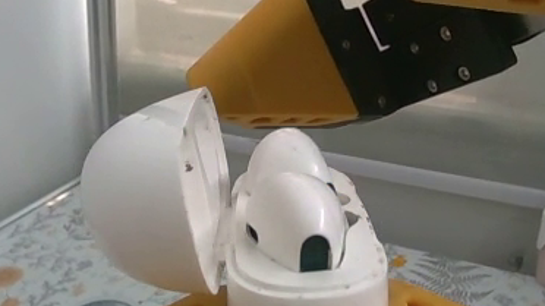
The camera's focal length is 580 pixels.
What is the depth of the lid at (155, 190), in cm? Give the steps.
Actual size ≈ 2.6 cm
Opposite edges: (143, 111), (171, 289)
Size in pixels = √((171 - 143)² + (289 - 111)²) = 180 px
Depth = focal length · actual size / size in pixels = 580 · 2.6 / 180 = 8.4 cm
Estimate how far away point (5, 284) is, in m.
0.632
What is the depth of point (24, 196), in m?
0.844
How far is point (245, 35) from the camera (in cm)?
19.7
